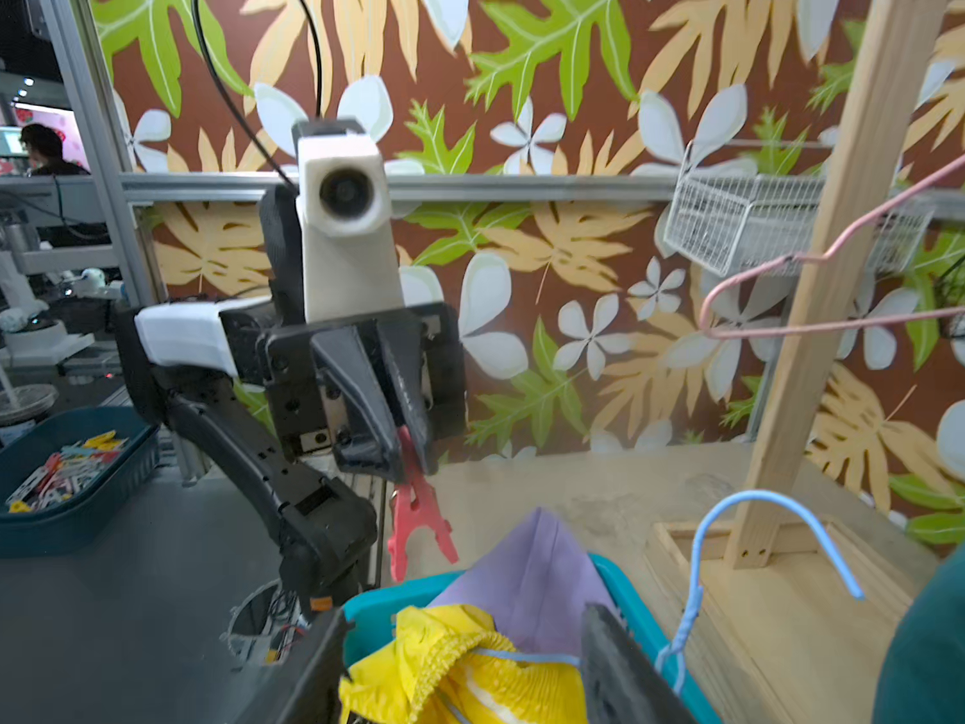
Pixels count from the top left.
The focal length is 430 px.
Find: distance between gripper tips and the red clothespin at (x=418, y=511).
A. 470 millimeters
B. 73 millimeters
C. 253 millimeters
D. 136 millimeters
B. 73 millimeters
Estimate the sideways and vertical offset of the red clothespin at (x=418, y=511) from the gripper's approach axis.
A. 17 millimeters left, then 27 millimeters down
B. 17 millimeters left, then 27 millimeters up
A. 17 millimeters left, then 27 millimeters down
